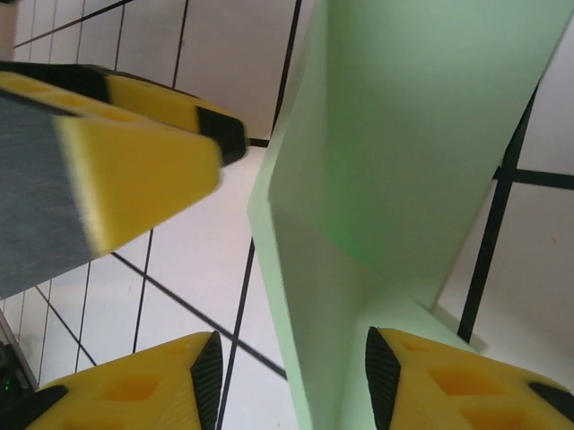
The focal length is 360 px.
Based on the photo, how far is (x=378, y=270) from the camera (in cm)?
13.1

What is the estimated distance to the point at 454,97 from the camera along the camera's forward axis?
0.377 feet

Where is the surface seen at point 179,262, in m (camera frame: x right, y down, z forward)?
(-0.066, 0.027, 0.217)

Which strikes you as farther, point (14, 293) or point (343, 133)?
point (343, 133)

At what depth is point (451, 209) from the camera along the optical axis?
0.375 feet

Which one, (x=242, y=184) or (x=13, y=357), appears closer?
(x=242, y=184)

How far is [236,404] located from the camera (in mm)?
178

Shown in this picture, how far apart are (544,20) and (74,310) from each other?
387 mm

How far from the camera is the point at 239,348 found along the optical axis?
0.585 feet

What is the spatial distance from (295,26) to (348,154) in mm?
70

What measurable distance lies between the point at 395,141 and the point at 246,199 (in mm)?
81

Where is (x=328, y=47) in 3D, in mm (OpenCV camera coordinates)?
(18, -73, 149)

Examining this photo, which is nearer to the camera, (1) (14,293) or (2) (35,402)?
(2) (35,402)

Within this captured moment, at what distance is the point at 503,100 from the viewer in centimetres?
10.5

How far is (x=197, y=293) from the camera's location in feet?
0.67

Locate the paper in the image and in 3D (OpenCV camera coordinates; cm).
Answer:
[395, 152], at (3.9, -2.4, 12.8)

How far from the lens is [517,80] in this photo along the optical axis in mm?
103
